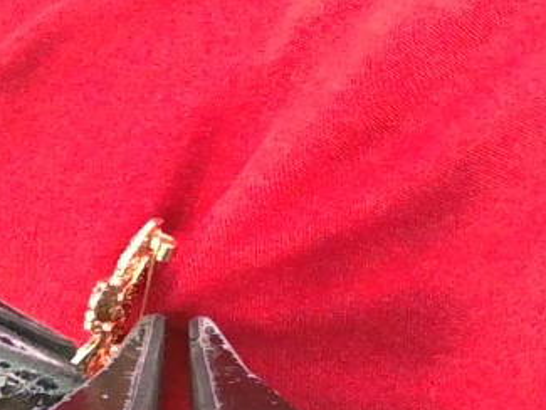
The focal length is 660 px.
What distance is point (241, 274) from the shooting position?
0.478ft

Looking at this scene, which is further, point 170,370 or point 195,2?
point 195,2

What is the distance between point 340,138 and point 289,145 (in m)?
0.011

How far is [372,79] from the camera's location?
151mm

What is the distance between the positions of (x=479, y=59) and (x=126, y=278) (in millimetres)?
89

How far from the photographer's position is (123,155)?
163 mm

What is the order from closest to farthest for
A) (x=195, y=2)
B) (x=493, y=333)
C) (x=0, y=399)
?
(x=0, y=399), (x=493, y=333), (x=195, y=2)

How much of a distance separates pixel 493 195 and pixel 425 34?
38mm

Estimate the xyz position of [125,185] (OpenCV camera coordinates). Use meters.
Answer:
(-0.037, -0.005, 0.160)

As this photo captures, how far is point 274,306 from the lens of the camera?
0.143 m

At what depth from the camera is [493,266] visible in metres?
0.137

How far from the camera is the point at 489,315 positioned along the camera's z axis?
13.5 cm

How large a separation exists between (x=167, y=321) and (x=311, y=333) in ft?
0.107

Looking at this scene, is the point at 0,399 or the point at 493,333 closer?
the point at 0,399

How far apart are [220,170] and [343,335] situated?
0.047 metres

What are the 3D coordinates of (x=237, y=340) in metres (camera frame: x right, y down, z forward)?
(-0.008, 0.030, 0.142)

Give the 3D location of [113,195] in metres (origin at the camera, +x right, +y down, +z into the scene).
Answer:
(-0.040, -0.002, 0.160)

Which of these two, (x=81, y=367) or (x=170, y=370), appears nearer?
(x=81, y=367)

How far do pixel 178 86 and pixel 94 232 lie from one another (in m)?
0.042

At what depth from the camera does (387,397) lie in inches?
5.26

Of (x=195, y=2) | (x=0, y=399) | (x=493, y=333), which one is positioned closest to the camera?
(x=0, y=399)

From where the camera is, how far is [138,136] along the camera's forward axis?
0.163m

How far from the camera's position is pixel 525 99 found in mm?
144
